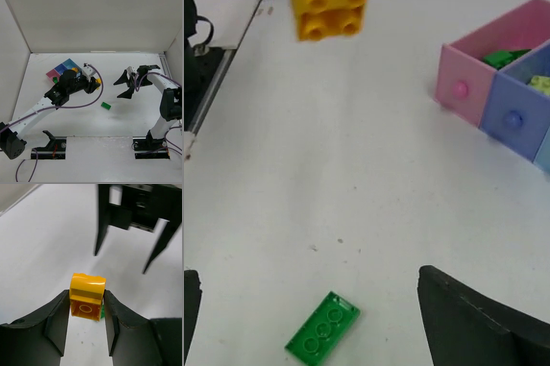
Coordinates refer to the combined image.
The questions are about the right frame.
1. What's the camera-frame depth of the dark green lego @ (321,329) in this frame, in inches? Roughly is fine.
13 in
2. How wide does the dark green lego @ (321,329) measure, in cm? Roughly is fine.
3 cm
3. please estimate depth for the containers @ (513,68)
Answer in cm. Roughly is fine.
40 cm
